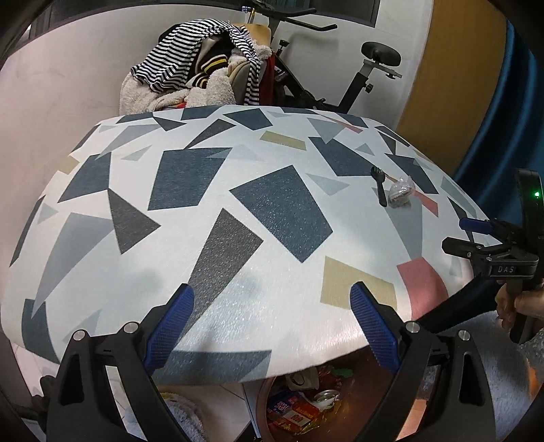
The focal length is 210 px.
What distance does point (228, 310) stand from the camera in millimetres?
158

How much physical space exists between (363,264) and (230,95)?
2.095 feet

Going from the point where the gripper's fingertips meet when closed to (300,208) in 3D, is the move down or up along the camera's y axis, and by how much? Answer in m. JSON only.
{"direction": "up", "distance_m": 0.056}

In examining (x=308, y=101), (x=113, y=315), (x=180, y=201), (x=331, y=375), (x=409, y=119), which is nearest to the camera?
(x=113, y=315)

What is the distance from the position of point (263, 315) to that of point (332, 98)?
1.377 meters

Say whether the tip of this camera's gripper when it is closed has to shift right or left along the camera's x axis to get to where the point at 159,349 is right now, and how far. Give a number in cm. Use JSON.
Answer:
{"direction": "left", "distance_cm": 4.6}

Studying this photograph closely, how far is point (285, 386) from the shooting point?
362mm

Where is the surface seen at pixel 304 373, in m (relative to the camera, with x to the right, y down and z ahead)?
(0.067, 0.290, 0.335)

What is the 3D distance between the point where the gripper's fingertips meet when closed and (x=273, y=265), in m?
0.061

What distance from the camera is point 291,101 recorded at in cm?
102.9

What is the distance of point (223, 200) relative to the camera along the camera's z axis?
9.47 inches

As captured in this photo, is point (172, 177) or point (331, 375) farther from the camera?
point (331, 375)

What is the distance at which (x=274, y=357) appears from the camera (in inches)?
5.47

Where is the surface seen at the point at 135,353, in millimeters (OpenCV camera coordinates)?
(-49, 47, 54)

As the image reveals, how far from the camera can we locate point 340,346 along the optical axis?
0.150 meters

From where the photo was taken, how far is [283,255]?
200 mm

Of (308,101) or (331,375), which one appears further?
(308,101)

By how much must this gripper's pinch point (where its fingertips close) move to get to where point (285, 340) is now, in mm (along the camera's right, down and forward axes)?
(12, 56, 17)

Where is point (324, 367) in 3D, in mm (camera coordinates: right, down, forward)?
(124, 327, 394)

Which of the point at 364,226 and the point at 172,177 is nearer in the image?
the point at 364,226

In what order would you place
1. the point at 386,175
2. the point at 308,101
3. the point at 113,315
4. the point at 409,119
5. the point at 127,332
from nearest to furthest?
the point at 127,332 < the point at 113,315 < the point at 386,175 < the point at 409,119 < the point at 308,101

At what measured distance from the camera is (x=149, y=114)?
438 mm

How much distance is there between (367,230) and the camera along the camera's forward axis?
23.6 cm

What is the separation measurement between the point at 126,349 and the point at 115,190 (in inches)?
10.32

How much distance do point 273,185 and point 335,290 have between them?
0.156 meters

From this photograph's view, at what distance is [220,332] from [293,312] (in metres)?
0.062

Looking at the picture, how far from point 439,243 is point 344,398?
427mm
